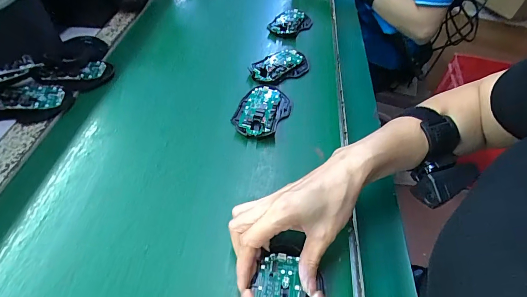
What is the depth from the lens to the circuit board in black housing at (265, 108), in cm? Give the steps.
Edges: (280, 90), (242, 135)
Actual size parallel to the image plane ≈ 8.9 cm
Size in the image = √((280 - 242)² + (135 - 90)²) = 59 px
Focal length ≈ 300 px
Distance = focal length · actual size / size in the image = 300 · 8.9 / 59 = 45.3 cm
